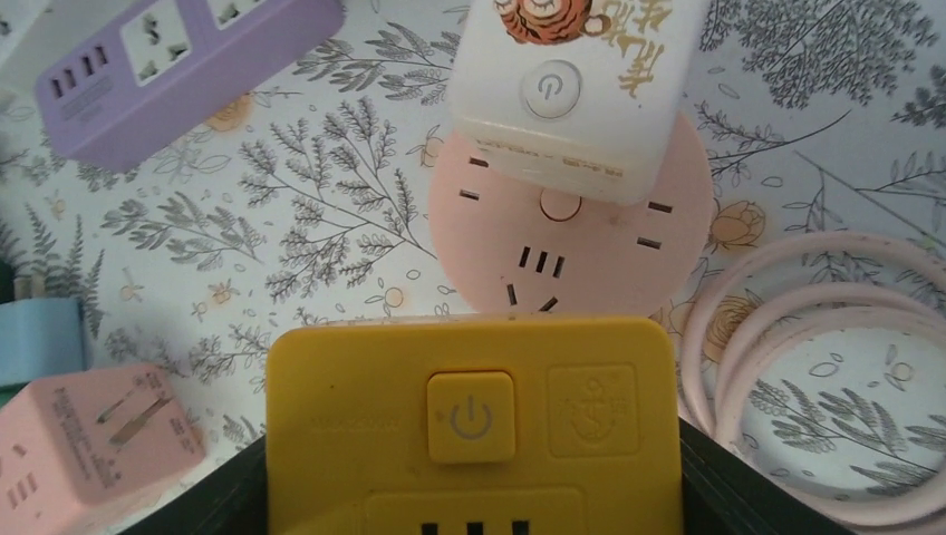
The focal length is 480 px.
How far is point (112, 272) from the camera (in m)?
0.262
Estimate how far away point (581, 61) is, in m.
0.111
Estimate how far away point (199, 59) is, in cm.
21.5
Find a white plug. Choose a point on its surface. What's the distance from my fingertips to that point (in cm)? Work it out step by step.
Where the fingertips would meet: pixel (484, 442), depth ~ 9.5 cm
White plug: pixel (572, 66), depth ~ 11.2 cm
Ahead = object depth - fingertip depth = 11.2 - 9.5 = 1.7 cm
Right of the fingertips ~ 2.1 cm
Down from the fingertips ~ -8.2 cm
Straight-line distance = sqrt(ahead**2 + right**2 + down**2) = sqrt(1.7**2 + 2.1**2 + (-8.2)**2) = 8.6 cm
